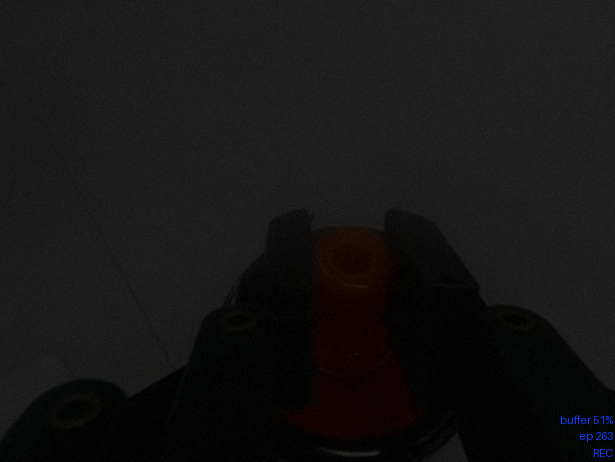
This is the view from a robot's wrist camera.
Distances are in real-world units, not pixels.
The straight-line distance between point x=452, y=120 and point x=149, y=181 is twelve centimetres.
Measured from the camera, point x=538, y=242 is fifteen centimetres away.
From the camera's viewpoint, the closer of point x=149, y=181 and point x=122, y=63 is point x=149, y=181.
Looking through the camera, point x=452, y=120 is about nineteen centimetres away.
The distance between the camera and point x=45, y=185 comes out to eighteen centimetres.
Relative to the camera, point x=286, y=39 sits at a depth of twenty-four centimetres.
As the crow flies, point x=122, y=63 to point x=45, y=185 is nine centimetres.
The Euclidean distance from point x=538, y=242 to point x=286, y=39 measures sixteen centimetres.
